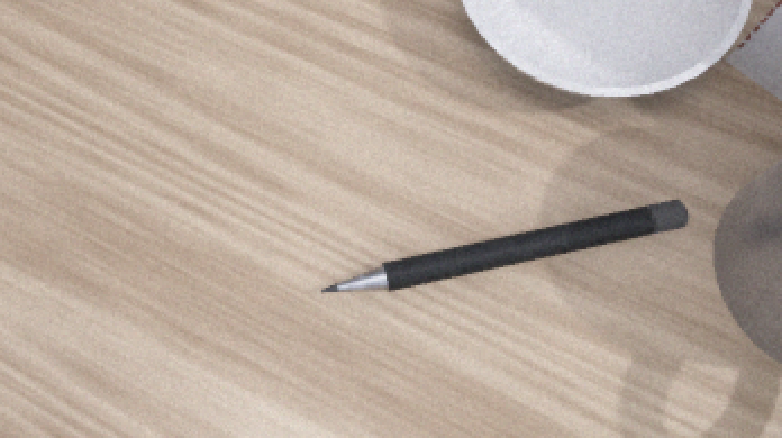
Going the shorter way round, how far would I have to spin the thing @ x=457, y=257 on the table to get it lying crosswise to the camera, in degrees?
13
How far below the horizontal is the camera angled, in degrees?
74
